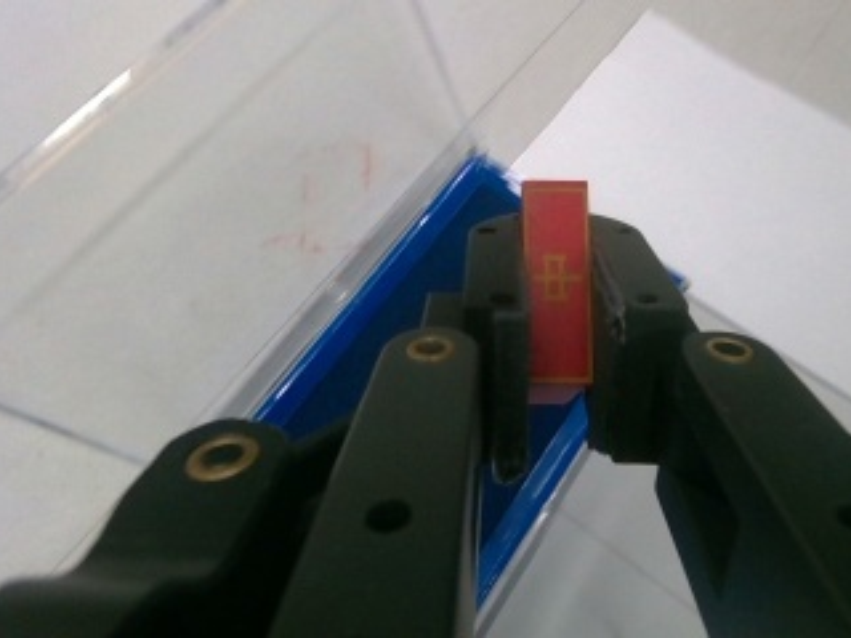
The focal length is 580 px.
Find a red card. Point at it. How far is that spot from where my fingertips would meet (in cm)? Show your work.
Where the fingertips would meet: at (533, 294), depth ≈ 10.8 cm
Red card: at (557, 283), depth ≈ 10.4 cm
Forward = object depth - fingertip depth = 10.4 - 10.8 = -0.4 cm
Right of the fingertips ≈ 0.4 cm
Down from the fingertips ≈ -0.2 cm
Distance = √(forward² + right² + down²) = √((-0.4)² + 0.4² + (-0.2)²) = 0.6 cm
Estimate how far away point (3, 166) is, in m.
0.205
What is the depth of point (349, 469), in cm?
5.9
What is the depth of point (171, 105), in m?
0.217
